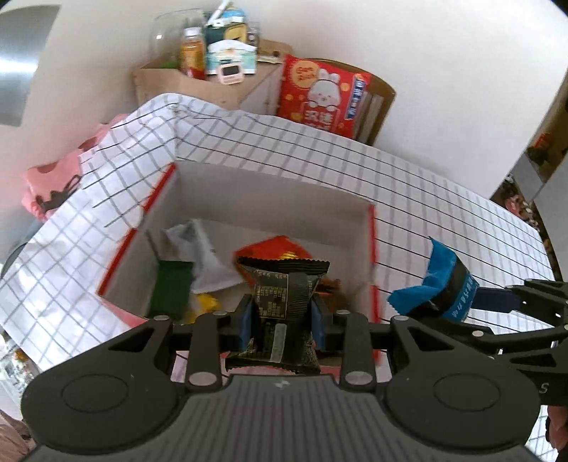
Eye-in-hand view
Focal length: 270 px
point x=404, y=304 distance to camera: 6 in
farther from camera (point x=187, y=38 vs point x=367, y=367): point x=187, y=38
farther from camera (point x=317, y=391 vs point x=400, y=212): point x=400, y=212
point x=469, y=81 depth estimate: 31 in
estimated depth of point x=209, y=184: 14 in
